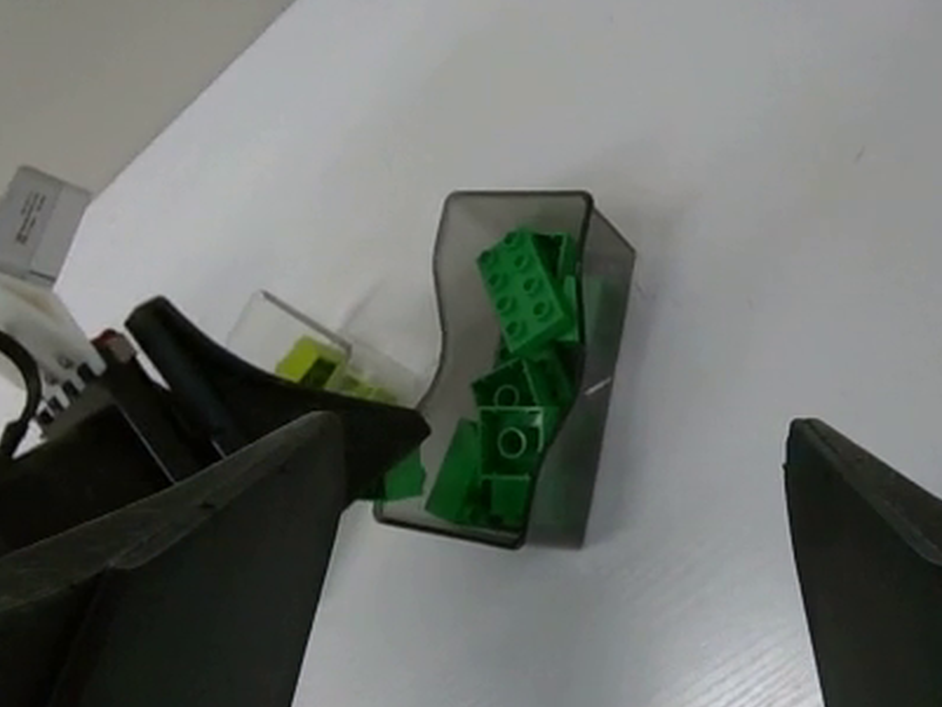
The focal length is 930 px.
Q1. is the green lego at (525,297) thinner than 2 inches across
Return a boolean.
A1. true

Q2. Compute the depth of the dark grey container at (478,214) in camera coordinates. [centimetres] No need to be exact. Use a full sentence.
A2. Along the camera's viewing axis, the dark grey container at (478,214) is 45 centimetres out.

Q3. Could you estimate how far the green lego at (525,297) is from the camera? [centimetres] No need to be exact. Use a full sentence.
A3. The estimated depth of the green lego at (525,297) from the camera is 43 centimetres.

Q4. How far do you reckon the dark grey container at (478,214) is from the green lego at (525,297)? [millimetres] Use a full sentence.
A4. The distance from the dark grey container at (478,214) to the green lego at (525,297) is 50 millimetres.

